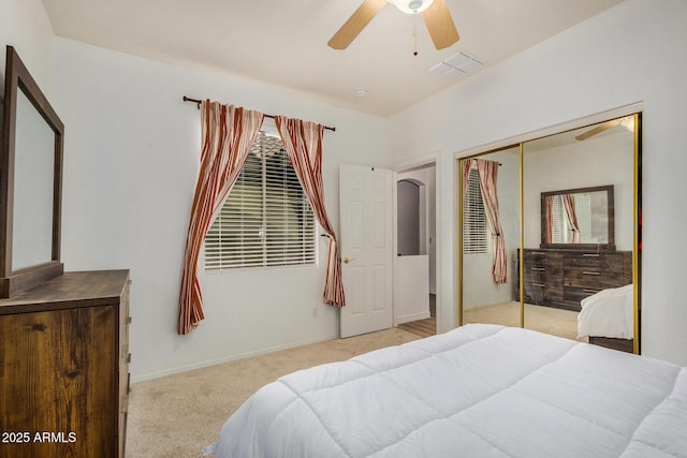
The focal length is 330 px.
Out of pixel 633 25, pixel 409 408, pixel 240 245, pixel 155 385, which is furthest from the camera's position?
pixel 240 245

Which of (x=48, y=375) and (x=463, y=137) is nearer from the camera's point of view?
(x=48, y=375)

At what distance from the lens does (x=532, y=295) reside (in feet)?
9.80

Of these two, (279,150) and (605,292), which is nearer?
(605,292)

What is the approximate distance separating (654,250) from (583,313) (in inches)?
27.8

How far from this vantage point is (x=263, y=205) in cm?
354

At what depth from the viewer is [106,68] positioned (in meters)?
2.81

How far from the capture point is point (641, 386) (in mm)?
1285

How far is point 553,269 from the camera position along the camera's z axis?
286 cm

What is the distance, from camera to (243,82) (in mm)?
3402

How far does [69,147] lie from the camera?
2676mm

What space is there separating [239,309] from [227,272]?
40 cm

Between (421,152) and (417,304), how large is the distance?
2217 millimetres

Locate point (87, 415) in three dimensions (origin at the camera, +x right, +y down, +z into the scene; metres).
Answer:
(-1.01, 0.73, 1.30)

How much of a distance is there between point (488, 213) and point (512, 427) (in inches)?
105

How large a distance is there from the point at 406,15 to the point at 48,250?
114 inches

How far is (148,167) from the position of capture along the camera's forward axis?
116 inches

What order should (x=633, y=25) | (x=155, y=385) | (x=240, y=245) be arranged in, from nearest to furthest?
(x=633, y=25) → (x=155, y=385) → (x=240, y=245)

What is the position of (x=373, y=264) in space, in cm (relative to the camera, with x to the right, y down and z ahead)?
(37, 45, 420)

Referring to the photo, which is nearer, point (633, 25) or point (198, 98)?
point (633, 25)

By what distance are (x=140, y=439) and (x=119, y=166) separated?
2.11m

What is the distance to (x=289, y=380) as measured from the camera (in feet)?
4.39

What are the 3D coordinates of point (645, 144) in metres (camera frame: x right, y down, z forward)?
(2.05, -0.58, 2.25)
